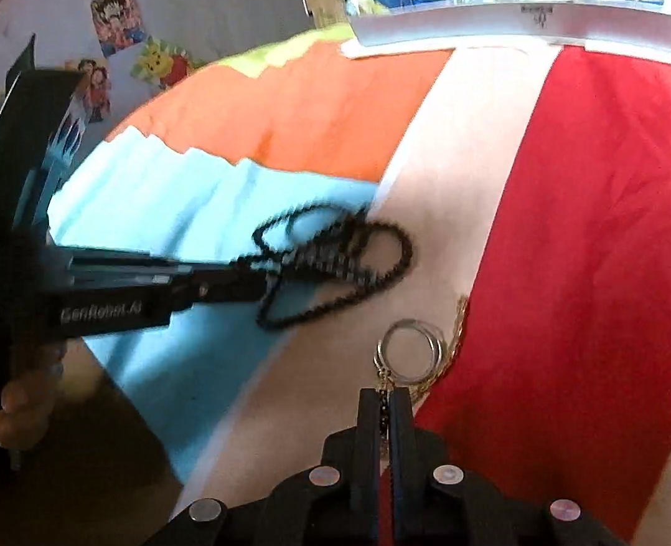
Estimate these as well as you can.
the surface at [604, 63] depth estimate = 17.4 cm
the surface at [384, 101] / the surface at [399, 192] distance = 10.2 cm
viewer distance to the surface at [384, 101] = 28.0 cm
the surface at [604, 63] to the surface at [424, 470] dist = 25.6 cm
